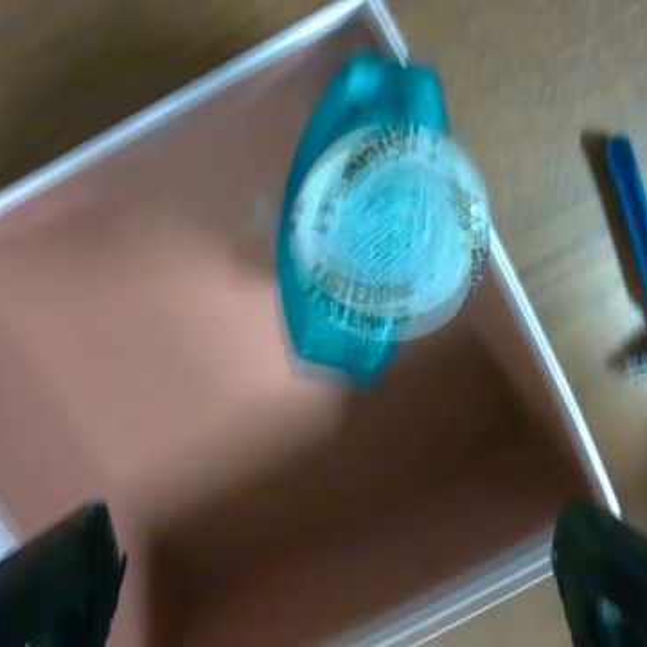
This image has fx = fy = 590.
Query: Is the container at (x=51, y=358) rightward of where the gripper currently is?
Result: nope
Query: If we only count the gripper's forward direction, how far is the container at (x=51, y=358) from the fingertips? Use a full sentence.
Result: For the fingertips to be even with the container at (x=51, y=358), the arm must advance 164 mm.
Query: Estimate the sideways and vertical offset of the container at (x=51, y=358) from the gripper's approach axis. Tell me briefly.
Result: Shift 136 mm to the left and 60 mm down.
